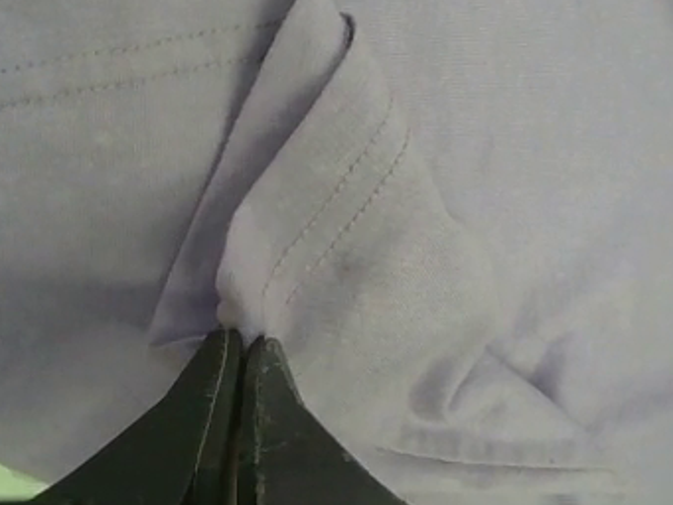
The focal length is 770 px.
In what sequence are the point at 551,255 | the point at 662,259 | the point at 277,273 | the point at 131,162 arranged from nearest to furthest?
the point at 131,162, the point at 277,273, the point at 551,255, the point at 662,259

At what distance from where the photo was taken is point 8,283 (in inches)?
5.86

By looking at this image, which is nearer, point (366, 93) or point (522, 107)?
point (366, 93)

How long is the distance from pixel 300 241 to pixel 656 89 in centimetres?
11.0

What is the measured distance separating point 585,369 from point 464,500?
0.053 meters

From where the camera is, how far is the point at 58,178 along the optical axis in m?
0.146

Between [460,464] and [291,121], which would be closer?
[291,121]

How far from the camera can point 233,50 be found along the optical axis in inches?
6.06

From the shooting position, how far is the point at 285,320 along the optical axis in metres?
0.178

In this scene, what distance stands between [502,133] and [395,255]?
4.1cm

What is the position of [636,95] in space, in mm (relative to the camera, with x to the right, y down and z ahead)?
(80, -42, 209)

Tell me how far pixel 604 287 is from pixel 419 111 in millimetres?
88

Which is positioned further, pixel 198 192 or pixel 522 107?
pixel 522 107

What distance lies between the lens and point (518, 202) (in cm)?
20.3

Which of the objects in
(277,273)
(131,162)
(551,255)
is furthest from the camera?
(551,255)

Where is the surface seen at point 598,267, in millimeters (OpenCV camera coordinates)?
(75, 4, 225)

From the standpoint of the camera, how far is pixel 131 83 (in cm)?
14.7

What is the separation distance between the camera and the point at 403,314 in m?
0.191

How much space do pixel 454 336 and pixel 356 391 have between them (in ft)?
0.101

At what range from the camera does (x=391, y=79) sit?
17.3 centimetres

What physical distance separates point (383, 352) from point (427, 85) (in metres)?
0.065

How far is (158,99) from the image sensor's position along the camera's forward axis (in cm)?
15.0

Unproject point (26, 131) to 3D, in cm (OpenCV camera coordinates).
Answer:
(-5.9, -2.3, 14.1)
